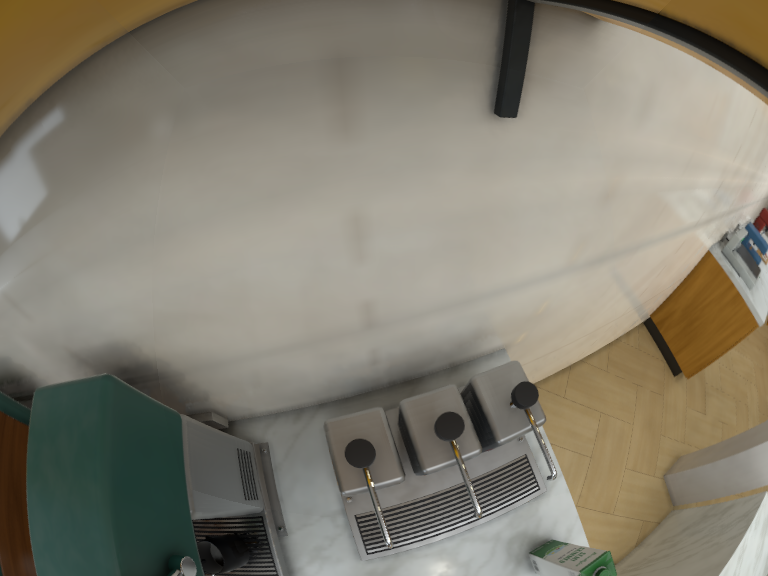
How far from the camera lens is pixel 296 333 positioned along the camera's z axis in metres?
0.402

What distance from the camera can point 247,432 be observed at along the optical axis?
61.2 centimetres

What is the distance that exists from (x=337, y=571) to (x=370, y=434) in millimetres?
374

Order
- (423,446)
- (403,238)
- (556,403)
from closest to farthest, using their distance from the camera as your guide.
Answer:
(403,238)
(423,446)
(556,403)

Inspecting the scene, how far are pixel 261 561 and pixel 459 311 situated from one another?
0.673 m

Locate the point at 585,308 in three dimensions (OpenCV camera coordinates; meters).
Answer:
(0.609, 0.062, 0.747)

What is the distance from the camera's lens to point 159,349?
0.338 metres

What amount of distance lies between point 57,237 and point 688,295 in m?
2.655

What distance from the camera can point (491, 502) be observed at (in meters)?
0.493

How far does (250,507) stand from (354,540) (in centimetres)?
23.0

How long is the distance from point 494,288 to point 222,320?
411 millimetres

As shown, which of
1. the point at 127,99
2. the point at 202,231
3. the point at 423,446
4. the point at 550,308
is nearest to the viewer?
the point at 127,99

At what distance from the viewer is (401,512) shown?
49.5 centimetres

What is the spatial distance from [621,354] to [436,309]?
2005 millimetres

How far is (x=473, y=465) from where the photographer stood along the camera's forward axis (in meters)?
0.551

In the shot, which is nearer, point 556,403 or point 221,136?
point 221,136

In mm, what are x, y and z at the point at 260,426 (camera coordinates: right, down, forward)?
(-302, 339, 624)

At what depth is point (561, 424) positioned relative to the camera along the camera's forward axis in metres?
1.365

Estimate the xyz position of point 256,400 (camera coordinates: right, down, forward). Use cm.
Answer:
(-27.3, 24.1, 56.0)

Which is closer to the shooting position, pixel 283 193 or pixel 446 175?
pixel 283 193

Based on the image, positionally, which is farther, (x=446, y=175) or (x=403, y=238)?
(x=403, y=238)

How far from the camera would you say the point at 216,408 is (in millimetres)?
549

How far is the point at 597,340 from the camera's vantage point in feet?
4.292
